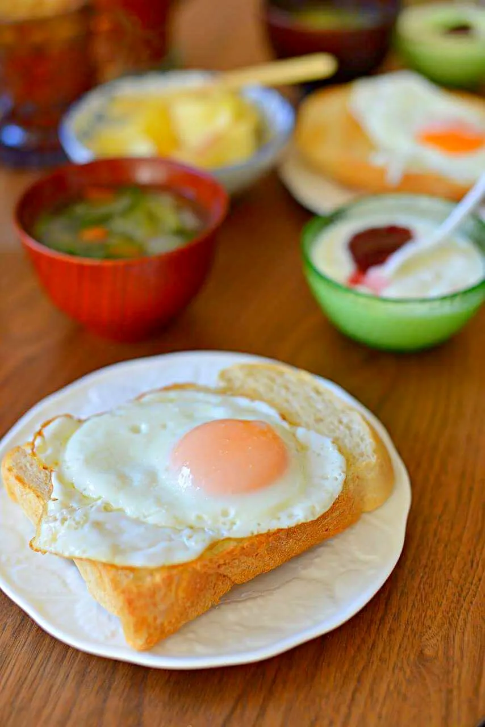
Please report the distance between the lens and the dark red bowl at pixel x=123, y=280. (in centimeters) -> 57.4 cm, roughly.
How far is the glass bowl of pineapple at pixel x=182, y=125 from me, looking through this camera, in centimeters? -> The camera is 68.6 cm from the glass bowl of pineapple at pixel x=182, y=125.
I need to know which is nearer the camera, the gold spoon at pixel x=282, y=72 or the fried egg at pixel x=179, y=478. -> It looks like the fried egg is nearer.
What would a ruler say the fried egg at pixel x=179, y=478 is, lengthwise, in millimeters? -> 122 mm or so.
